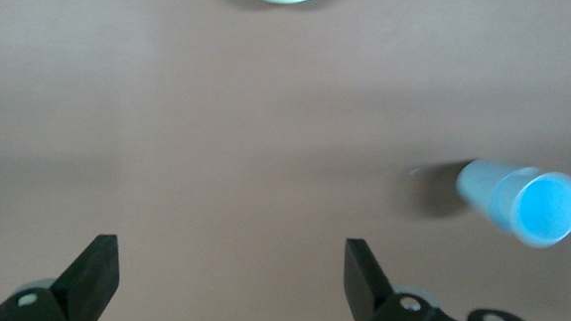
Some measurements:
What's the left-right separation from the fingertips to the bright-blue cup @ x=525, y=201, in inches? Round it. right: 13
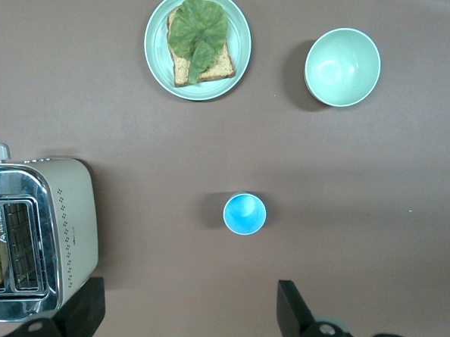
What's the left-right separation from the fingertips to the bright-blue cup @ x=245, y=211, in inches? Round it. right: 3
